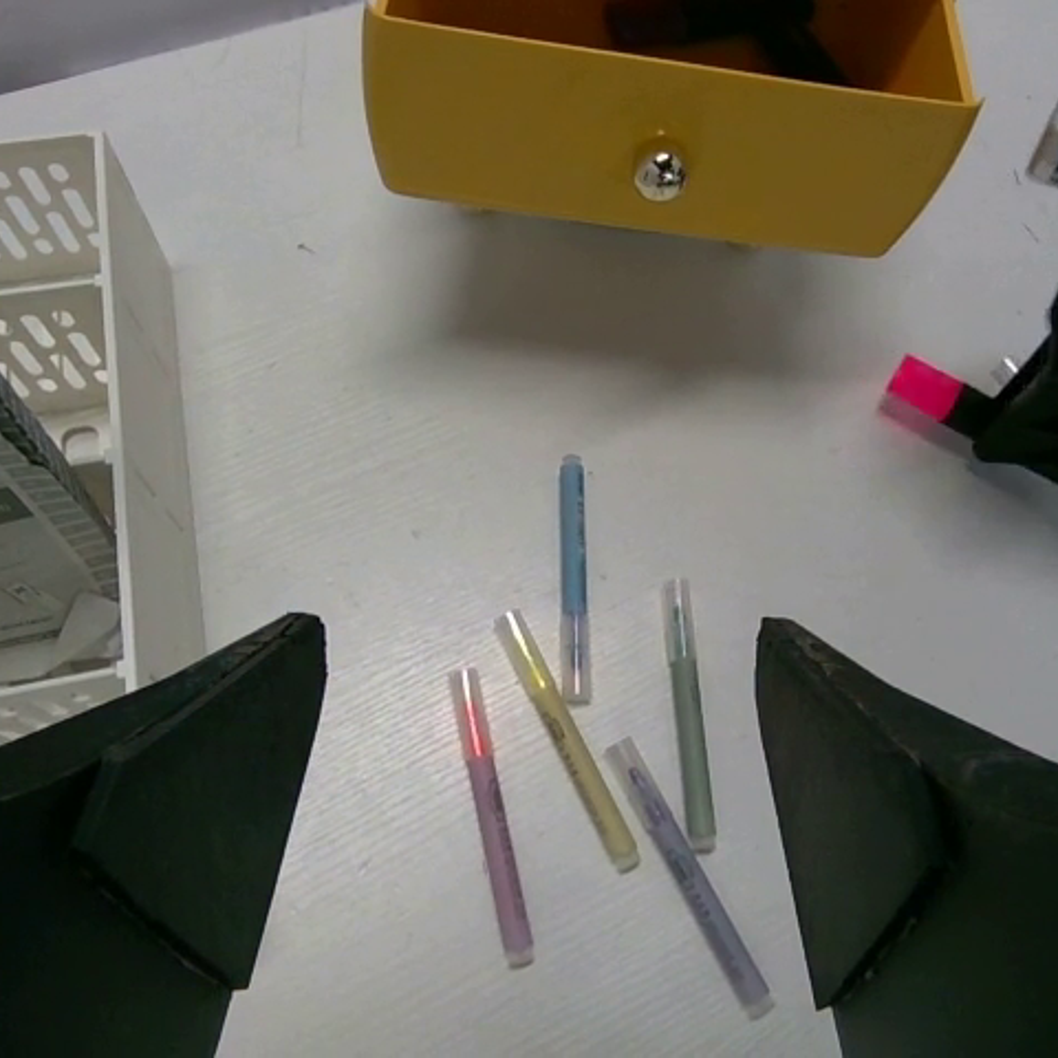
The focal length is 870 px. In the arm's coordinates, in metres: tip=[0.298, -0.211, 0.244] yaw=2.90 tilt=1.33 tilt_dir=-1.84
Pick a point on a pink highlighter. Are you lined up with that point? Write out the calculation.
Pink highlighter: pixel (479, 750)
Where the gripper would land, going straight down: (485, 813)
Error right in the image ~ -0.004 m
Error up in the image ~ 0.026 m
Image right, in the arm's axes = (cos(yaw), sin(yaw)) = (cos(2.90), sin(2.90)) = (-0.971, 0.239)
Image up, in the arm's axes = (-sin(yaw), cos(yaw)) = (-0.239, -0.971)
Move = error right * image right + error up * image up = -0.004 * (-0.971, 0.239) + 0.026 * (-0.239, -0.971) = (-0.002, -0.026) m
Target = tip + move = (0.298, -0.211) + (-0.002, -0.026) = (0.296, -0.237) m
Distance to move = sqrt((-0.002)**2 + (-0.026)**2) = 0.026 m
Lined up (within 0.02 m)? 0.026 >= 0.02, so no
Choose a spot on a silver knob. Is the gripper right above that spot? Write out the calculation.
Silver knob: pixel (660, 177)
Where the gripper would land, going straight down: (485, 813)
Error right in the image ~ 0.049 m
Error up in the image ~ 0.213 m
Image right, in the arm's axes = (cos(yaw), sin(yaw)) = (cos(2.90), sin(2.90)) = (-0.971, 0.239)
Image up, in the arm's axes = (-sin(yaw), cos(yaw)) = (-0.239, -0.971)
Move = error right * image right + error up * image up = 0.049 * (-0.971, 0.239) + 0.213 * (-0.239, -0.971) = (-0.098, -0.195) m
Target = tip + move = (0.298, -0.211) + (-0.098, -0.195) = (0.200, -0.406) m
Distance to move = sqrt((-0.098)**2 + (-0.195)**2) = 0.218 m
Lined up (within 0.02 m)? 0.218 >= 0.02, so no
